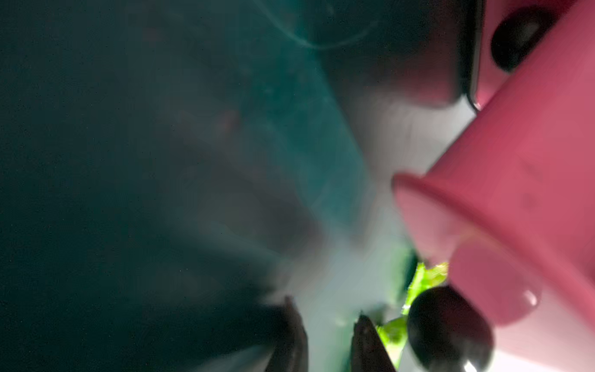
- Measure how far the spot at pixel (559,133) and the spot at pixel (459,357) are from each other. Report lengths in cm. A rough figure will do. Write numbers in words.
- Eight centimetres.
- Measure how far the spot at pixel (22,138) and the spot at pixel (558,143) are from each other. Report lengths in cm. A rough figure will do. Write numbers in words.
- Nine centimetres.
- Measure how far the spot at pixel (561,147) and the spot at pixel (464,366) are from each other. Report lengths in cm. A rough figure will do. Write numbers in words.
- Eight centimetres.
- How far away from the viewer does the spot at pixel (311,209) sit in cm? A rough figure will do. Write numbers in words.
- Nine centimetres.
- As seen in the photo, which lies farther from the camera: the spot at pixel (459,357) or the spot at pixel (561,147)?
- The spot at pixel (459,357).
